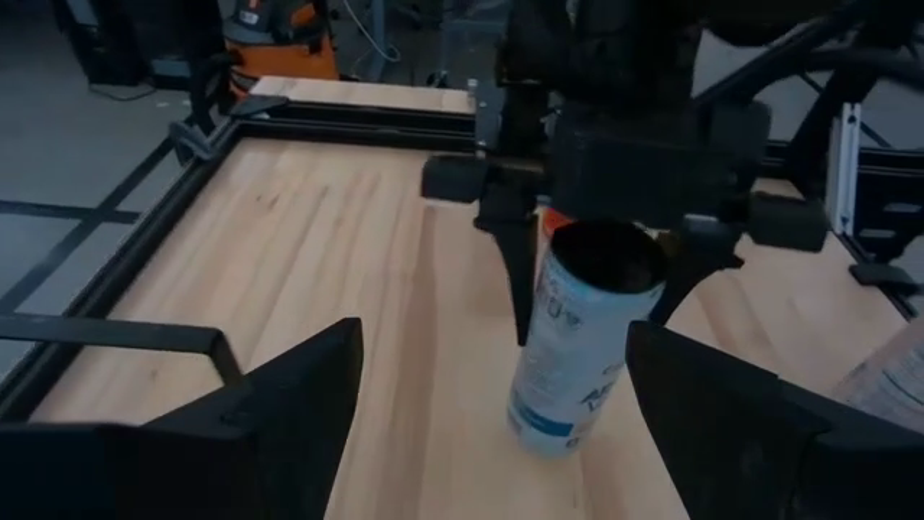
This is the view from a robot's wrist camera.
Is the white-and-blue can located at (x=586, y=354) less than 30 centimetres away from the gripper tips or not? yes
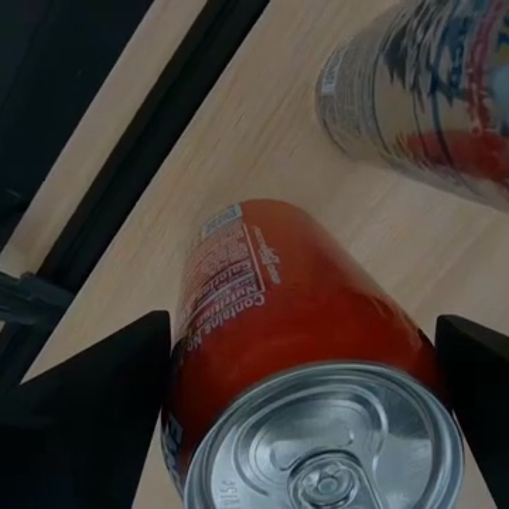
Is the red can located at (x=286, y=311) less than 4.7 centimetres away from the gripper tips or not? yes
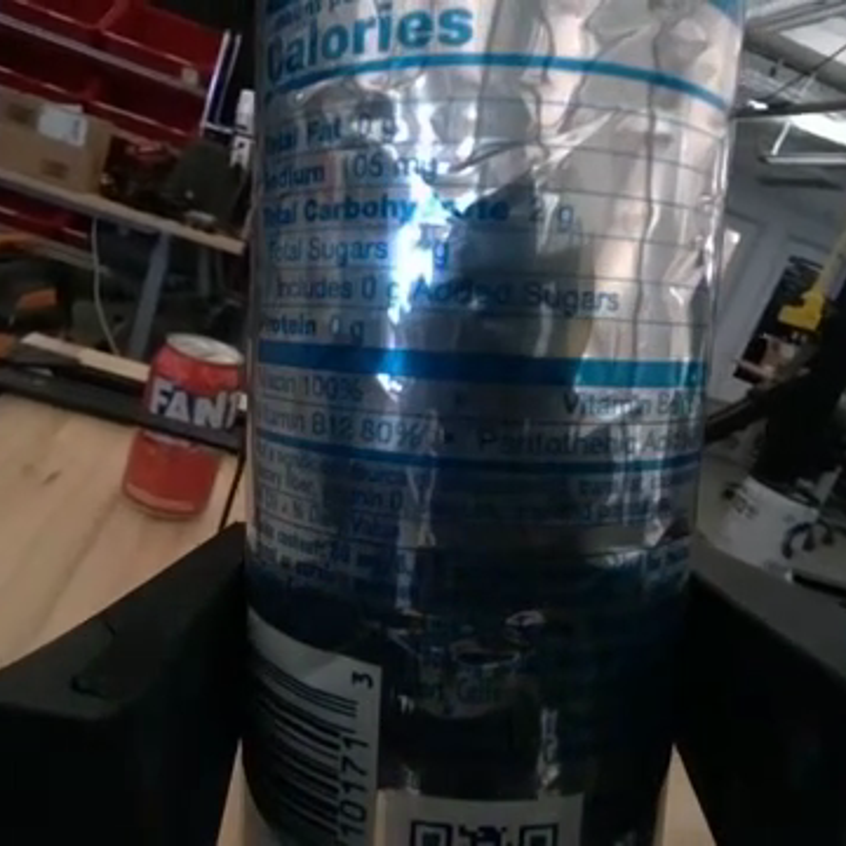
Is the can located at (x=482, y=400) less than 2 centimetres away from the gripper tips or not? no
